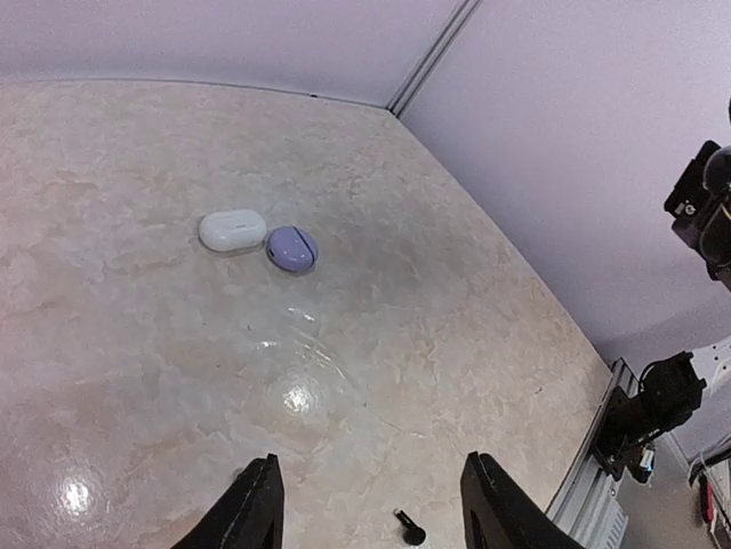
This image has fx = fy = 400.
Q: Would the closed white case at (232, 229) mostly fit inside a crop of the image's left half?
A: Yes
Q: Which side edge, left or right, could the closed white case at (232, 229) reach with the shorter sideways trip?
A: Left
